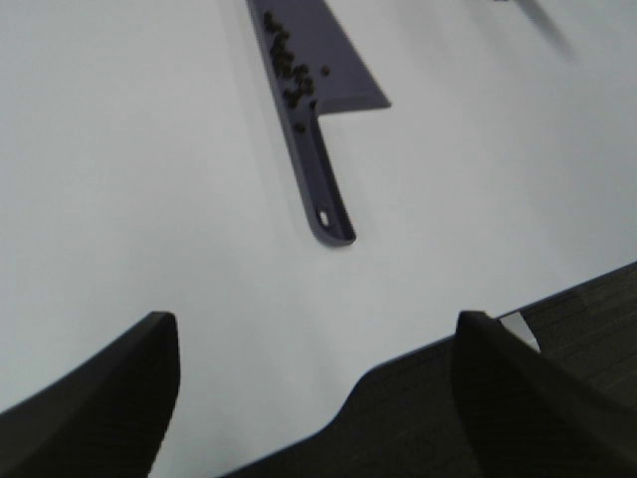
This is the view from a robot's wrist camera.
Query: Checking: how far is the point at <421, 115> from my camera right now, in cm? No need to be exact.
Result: About 49 cm from the camera.
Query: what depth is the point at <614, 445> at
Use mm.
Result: The point at <614, 445> sits about 67 mm away.
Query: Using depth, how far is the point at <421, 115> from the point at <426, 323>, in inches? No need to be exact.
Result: That's roughly 9 in.
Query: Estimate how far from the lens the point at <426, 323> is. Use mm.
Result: Estimated at 377 mm.
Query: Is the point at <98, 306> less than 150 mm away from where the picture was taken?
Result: no
